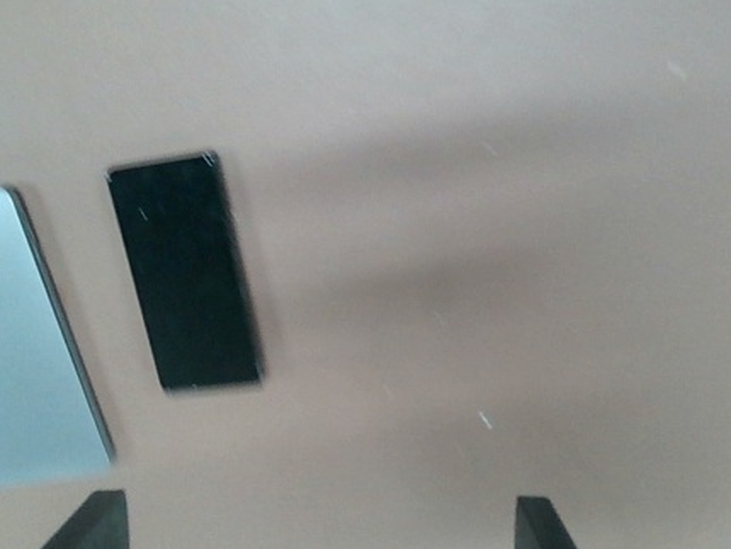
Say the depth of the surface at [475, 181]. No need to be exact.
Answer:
402 millimeters, roughly.
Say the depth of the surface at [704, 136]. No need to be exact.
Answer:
384 millimeters, roughly.
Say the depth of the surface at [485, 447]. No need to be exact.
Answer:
461 millimeters, roughly.
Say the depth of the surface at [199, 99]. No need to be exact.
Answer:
398 millimeters, roughly.
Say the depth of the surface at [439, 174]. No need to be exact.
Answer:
402 millimeters, roughly.
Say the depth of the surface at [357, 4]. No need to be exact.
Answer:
375 millimeters, roughly.
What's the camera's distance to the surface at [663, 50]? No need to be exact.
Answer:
The surface at [663, 50] sits about 371 millimeters away.
